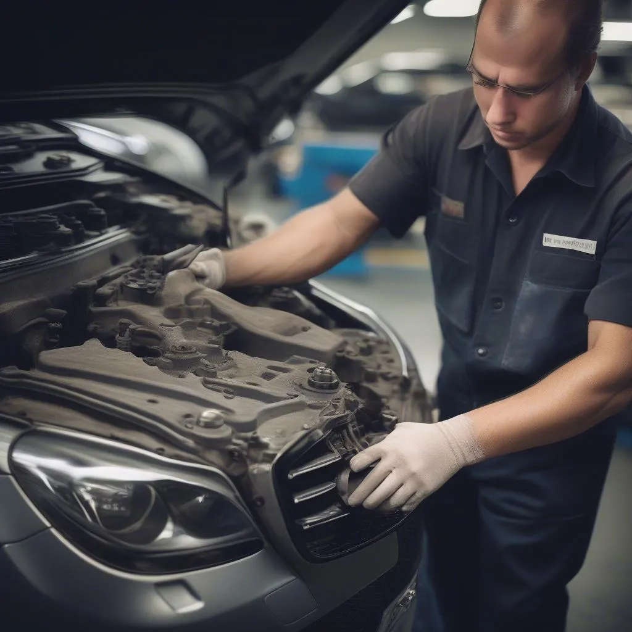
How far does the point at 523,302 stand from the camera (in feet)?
4.57

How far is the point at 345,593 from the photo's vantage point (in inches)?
41.2

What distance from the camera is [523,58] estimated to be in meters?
1.21

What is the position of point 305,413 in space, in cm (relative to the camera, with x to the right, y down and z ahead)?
(-2, 15, 108)

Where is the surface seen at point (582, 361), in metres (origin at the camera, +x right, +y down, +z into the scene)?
(0.47, 0.08, 1.24)

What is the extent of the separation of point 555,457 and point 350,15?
1.07 m

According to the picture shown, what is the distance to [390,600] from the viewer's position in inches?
45.6

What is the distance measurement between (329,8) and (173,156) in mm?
1358

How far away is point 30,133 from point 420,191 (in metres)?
0.98

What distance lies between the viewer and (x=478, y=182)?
58.6 inches

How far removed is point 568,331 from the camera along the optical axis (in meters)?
1.37

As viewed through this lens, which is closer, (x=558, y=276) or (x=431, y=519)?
(x=558, y=276)

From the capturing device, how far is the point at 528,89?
1.24 m

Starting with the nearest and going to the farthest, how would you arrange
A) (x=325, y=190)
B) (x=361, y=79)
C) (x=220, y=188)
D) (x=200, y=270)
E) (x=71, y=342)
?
1. (x=71, y=342)
2. (x=200, y=270)
3. (x=220, y=188)
4. (x=325, y=190)
5. (x=361, y=79)

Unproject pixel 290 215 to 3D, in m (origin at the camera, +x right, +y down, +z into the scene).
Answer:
(-0.20, -0.77, 5.34)

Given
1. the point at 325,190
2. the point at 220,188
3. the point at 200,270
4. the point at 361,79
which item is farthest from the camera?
the point at 361,79

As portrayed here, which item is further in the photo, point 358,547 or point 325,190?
point 325,190

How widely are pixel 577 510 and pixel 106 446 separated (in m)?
1.00

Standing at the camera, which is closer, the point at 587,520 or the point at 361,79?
the point at 587,520

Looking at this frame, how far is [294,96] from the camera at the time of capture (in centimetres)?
190

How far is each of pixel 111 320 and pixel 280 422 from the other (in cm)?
43

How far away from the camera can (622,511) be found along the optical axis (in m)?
2.24

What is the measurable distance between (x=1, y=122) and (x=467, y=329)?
1142 millimetres
